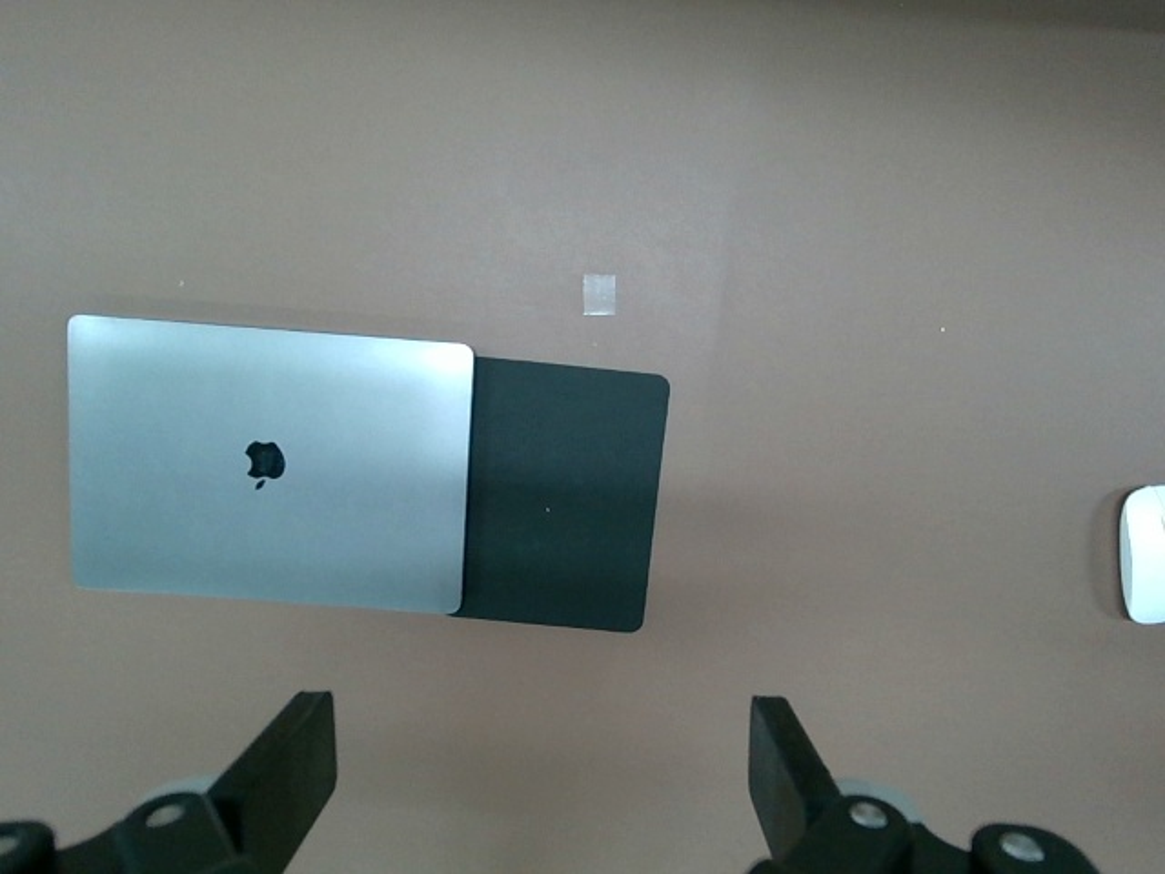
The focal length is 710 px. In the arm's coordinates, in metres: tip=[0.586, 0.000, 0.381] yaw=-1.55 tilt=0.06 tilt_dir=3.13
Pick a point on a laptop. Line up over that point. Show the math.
Laptop: at (270, 465)
Spot straight below the gripper: (576, 449)
Offset right in the image ≈ -0.231 m
Offset up in the image ≈ -0.004 m
Image right, in the arm's axes = (cos(yaw), sin(yaw)) = (cos(-1.55), sin(-1.55)) = (0.021, -1.000)
Image up, in the arm's axes = (-sin(yaw), cos(yaw)) = (1.000, 0.021)
Move = offset right × image right + offset up × image up = -0.231 × (0.021, -1.000) + (-0.004) × (1.000, 0.021) = (-0.009, 0.231) m
Target = tip + move = (0.586, 0.000) + (-0.009, 0.231) = (0.577, 0.231) m
Distance to move = √((-0.009)² + 0.231²) = 0.231 m
Lined up to begin with (within 0.02 m)? 0.231 ≥ 0.02, so no
